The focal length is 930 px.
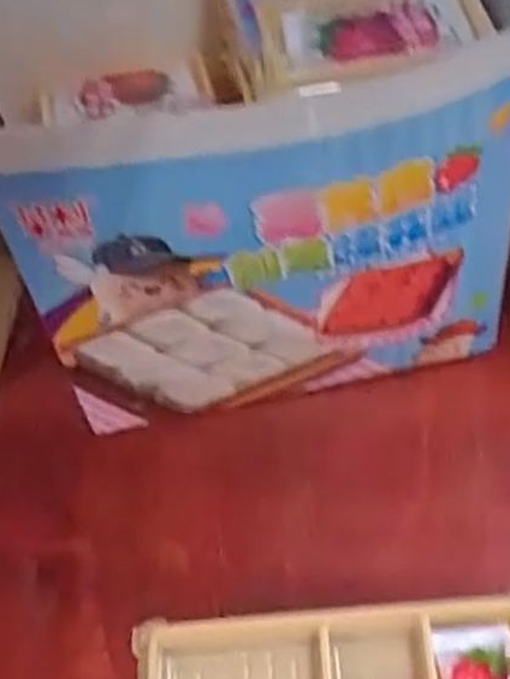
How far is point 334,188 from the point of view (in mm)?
278

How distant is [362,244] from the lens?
30.5cm

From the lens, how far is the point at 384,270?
31.9 centimetres

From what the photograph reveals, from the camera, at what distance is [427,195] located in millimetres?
295

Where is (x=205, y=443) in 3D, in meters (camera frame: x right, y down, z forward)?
(-0.020, 0.042, 0.371)

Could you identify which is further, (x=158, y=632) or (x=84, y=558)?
(x=84, y=558)

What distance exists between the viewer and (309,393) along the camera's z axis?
0.38m

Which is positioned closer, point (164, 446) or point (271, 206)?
point (271, 206)

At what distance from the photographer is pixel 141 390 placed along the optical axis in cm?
35.4

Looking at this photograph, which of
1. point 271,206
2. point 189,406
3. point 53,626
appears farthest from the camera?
point 189,406

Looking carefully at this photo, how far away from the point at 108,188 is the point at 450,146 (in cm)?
10.4

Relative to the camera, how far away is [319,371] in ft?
1.19

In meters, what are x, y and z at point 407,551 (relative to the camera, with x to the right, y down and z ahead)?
(0.057, 0.079, 0.339)

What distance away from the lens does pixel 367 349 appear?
0.36m

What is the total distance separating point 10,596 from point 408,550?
14.5 cm

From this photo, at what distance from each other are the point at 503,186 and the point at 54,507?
0.660 ft

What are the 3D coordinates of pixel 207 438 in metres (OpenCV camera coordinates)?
(-0.019, 0.040, 0.371)

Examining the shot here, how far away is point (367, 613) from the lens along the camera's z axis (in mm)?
306

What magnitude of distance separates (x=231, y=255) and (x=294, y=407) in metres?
0.10

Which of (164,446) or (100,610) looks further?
(164,446)

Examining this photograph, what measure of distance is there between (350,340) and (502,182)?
8.1cm

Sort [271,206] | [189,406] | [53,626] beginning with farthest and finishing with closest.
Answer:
1. [189,406]
2. [53,626]
3. [271,206]
